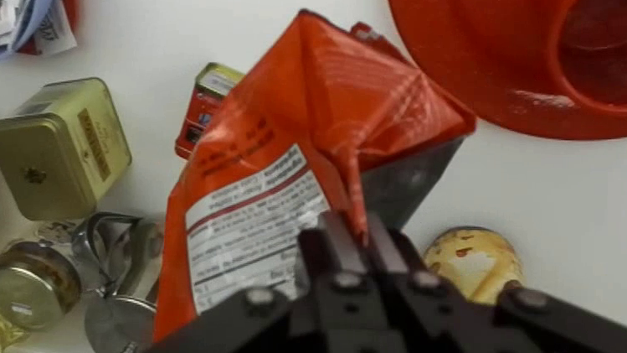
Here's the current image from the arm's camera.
Q1. Say the depth of the square olive tin.
A1. 44.4 cm

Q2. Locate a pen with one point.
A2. I can't find the pen in this picture.

Q3. Locate the orange packet and estimate the distance from the camera (centimeters).
A3. <246, 209>, 17.8 cm

Q4. which of the spot at <2, 221> and the spot at <74, 87> does the camera see from farther away
A4. the spot at <2, 221>

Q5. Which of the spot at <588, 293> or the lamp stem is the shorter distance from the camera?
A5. I can't see the lamp stem here.

